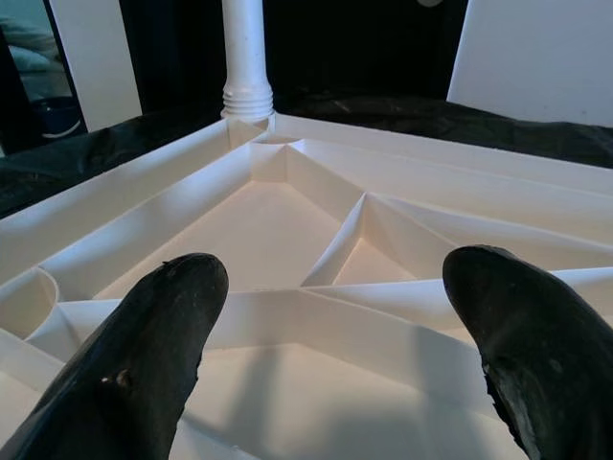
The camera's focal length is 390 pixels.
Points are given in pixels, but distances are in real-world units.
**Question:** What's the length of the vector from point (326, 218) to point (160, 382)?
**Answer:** 0.203 m

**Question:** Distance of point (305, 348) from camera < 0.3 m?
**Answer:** Yes

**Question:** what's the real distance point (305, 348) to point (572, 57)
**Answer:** 0.537 m

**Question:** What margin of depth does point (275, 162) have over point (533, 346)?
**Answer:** 0.237 m

